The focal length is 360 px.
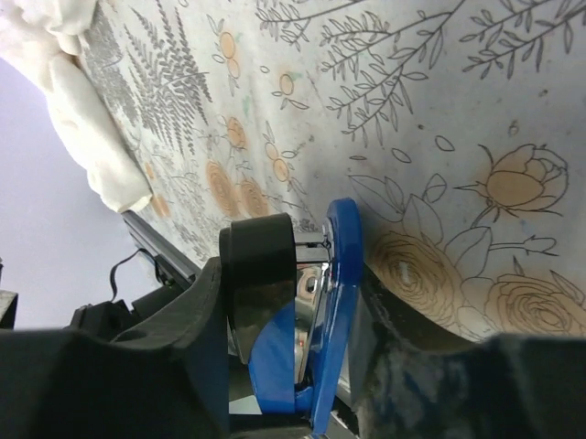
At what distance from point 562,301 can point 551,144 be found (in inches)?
1.62

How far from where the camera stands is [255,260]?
4.67 inches

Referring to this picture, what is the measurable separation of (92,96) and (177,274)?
23.6 cm

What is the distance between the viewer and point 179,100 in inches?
9.07

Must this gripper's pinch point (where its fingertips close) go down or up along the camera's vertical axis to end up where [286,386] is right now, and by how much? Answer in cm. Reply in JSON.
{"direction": "down", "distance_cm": 5.6}

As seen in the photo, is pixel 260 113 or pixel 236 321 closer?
pixel 236 321

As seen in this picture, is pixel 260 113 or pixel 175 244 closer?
pixel 260 113

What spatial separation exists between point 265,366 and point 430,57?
12.8 centimetres

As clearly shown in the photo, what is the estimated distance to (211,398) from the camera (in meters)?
0.097

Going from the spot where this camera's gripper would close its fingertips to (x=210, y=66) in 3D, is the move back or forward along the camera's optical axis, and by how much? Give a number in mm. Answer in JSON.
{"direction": "forward", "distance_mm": 31}

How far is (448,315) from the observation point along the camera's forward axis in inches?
4.89

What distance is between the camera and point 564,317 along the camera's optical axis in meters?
0.092

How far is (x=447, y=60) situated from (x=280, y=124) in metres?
0.080

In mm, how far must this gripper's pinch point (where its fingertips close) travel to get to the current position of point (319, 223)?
26

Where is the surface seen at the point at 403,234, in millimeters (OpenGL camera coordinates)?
(37, -4, -125)

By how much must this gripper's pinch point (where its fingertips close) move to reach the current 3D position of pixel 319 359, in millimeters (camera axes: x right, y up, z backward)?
(11, -40, -5)

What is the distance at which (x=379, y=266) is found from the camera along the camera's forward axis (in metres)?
0.143

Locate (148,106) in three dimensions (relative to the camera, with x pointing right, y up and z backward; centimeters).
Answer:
(-11.8, 9.4, -28.5)

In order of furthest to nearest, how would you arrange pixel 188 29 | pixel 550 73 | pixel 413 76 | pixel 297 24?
pixel 188 29 → pixel 297 24 → pixel 413 76 → pixel 550 73

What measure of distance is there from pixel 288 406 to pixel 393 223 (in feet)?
0.367

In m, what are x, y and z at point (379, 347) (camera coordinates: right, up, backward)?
(0.021, -0.032, -0.092)

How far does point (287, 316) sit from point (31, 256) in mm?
675

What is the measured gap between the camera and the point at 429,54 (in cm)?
9.1

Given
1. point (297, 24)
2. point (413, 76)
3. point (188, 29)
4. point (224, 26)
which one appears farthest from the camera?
point (188, 29)

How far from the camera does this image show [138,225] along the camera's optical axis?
60.1cm

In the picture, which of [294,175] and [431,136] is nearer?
[431,136]

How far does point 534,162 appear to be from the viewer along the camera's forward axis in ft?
0.269
